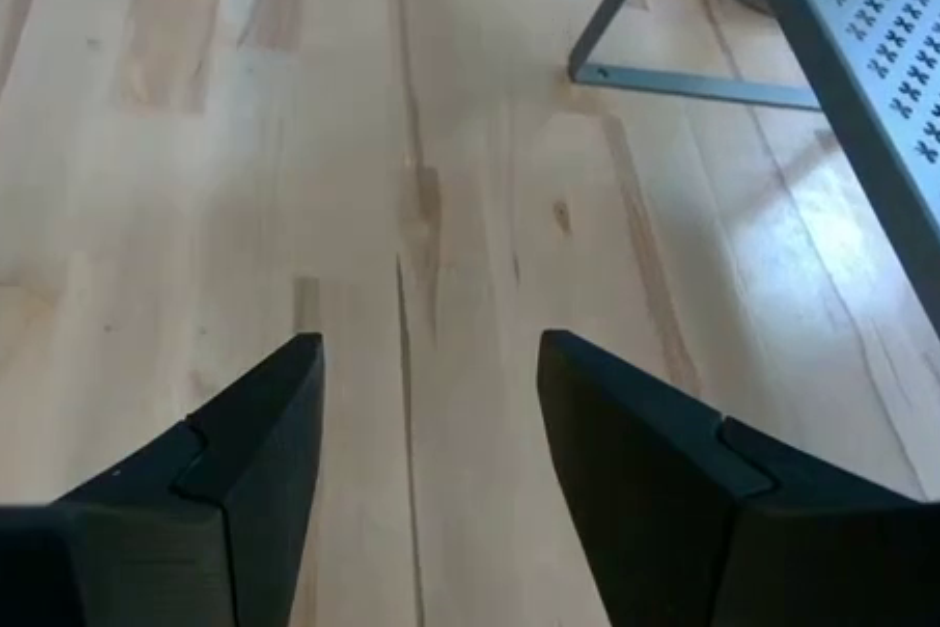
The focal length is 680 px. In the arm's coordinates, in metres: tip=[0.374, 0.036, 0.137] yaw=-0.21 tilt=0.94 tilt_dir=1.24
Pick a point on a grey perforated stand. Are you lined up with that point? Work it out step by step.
Grey perforated stand: at (905, 73)
Where the gripper would land if it went straight down: (347, 540)
Offset right in the picture ~ 0.154 m
Offset up in the picture ~ 0.115 m
Picture right, in the arm's axes = (cos(yaw), sin(yaw)) = (cos(-0.21), sin(-0.21)) = (0.978, -0.208)
Picture up, in the arm's axes = (-sin(yaw), cos(yaw)) = (0.208, 0.978)
Move = offset right * picture right + offset up * picture up = 0.154 * (0.978, -0.208) + 0.115 * (0.208, 0.978) = (0.175, 0.080) m
New position = tip + move = (0.374, 0.036) + (0.175, 0.080) = (0.549, 0.116) m
Length of the move = sqrt(0.175**2 + 0.080**2) = 0.192 m
Lined up (within 0.02 m)? 0.192 >= 0.02, so no
